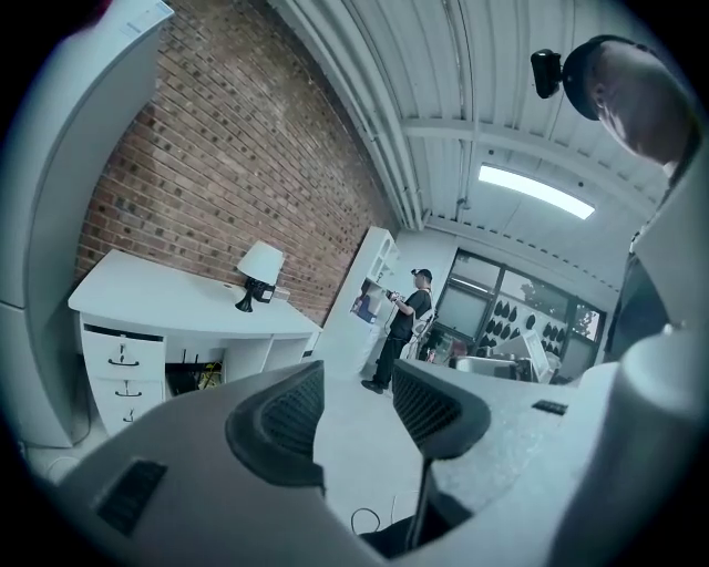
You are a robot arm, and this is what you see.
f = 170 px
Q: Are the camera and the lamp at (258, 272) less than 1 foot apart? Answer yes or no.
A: No.
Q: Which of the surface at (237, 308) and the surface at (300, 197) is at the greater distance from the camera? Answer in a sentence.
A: That's the surface at (300, 197).
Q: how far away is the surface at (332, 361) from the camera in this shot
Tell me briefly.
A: Depth: 6.3 feet.
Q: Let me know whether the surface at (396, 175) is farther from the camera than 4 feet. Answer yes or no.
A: Yes.
